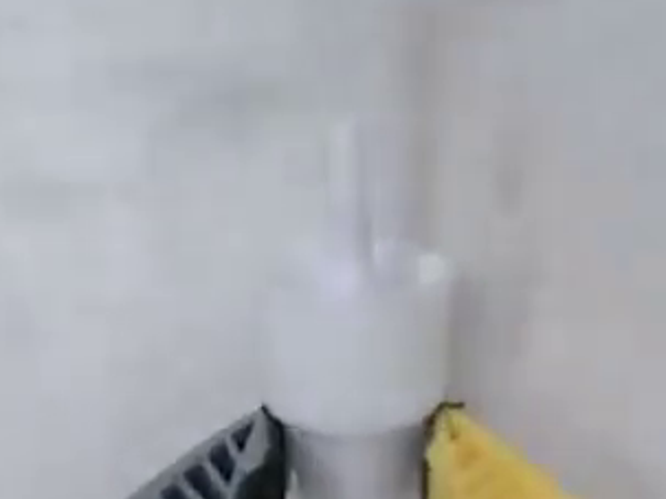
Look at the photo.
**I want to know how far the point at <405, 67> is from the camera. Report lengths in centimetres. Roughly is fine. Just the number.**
13

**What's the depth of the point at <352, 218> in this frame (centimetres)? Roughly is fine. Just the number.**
13

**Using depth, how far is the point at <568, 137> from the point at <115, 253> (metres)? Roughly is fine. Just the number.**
0.07

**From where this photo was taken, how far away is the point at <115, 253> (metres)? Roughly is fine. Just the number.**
0.15

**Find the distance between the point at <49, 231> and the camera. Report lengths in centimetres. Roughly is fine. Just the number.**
15

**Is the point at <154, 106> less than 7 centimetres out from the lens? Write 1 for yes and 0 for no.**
0

